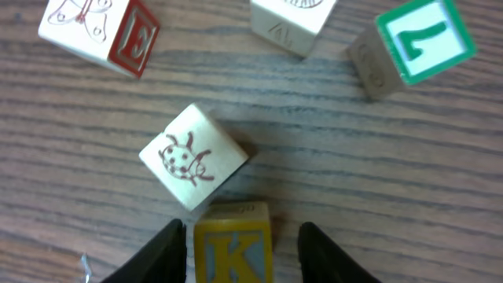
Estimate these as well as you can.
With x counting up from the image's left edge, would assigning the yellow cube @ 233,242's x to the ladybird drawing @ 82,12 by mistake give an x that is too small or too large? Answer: Too large
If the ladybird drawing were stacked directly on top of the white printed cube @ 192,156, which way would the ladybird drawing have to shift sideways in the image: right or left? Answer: Right
